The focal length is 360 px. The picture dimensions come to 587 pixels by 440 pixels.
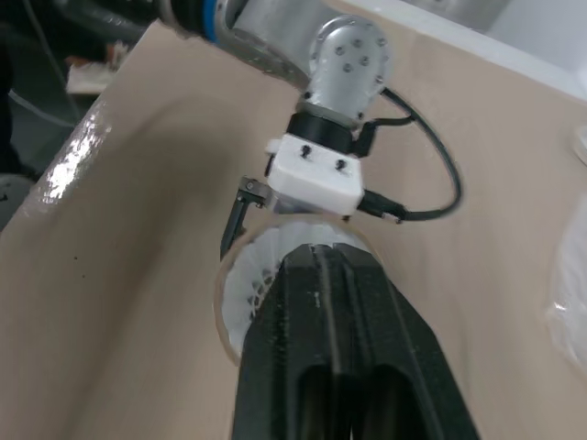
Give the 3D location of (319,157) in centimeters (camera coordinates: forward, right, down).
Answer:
(18.7, 1.3, -3.3)

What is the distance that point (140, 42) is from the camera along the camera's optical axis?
37.1cm

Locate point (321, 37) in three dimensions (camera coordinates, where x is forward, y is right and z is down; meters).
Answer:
(0.222, 0.017, -0.114)

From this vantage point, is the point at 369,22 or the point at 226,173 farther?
the point at 226,173

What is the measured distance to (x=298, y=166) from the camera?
17.8 centimetres

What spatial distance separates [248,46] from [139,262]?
0.549ft

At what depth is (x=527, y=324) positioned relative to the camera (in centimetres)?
34.7

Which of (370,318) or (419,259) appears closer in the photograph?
(370,318)

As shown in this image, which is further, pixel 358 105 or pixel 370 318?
pixel 358 105

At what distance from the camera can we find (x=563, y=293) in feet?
1.265

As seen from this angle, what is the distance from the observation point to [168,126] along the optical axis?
1.078ft

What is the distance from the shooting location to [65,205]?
26.2cm

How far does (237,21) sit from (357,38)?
77 millimetres

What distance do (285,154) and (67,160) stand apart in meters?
0.201

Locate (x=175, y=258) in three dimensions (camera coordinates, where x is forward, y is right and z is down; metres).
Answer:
(0.266, -0.088, 0.029)

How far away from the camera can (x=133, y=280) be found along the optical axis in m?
0.248

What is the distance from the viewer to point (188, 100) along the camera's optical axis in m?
0.351

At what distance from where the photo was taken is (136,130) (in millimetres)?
316

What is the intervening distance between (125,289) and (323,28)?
0.215 m

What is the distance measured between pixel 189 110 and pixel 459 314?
0.318m

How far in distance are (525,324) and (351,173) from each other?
0.932ft

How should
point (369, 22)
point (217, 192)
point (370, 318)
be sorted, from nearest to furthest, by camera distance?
point (370, 318), point (369, 22), point (217, 192)

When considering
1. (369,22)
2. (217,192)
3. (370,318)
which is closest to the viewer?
(370,318)
